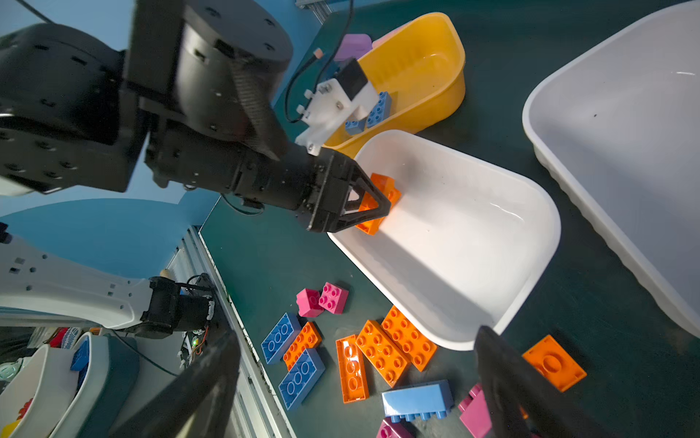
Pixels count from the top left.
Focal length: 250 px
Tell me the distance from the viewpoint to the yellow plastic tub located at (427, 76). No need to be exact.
Roughly 0.42 m

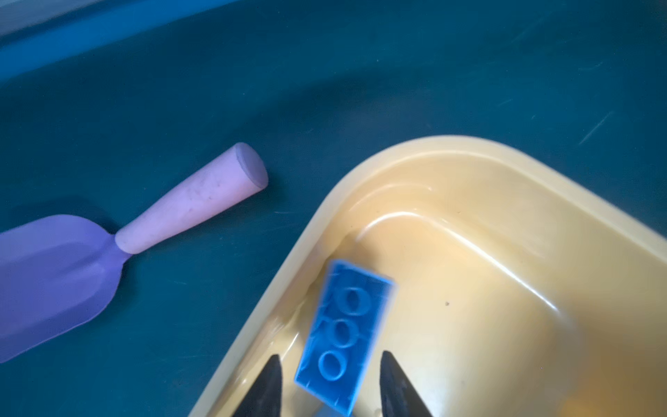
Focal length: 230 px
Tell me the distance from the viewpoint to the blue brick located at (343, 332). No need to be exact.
Roughly 0.11 m

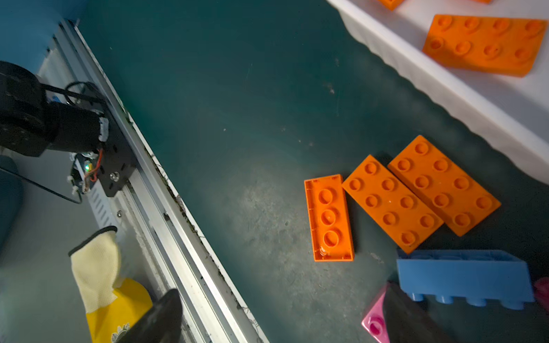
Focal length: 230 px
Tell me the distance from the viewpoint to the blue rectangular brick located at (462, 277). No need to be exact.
Roughly 0.14 m

